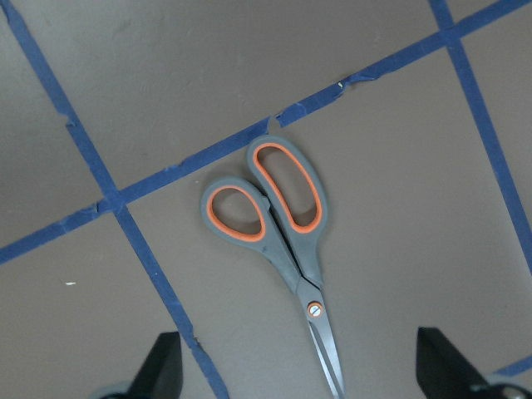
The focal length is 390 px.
Please report the distance between the lens and the scissors at (287, 243). [centimeters] Tell me briefly.

26.1 centimetres or so.

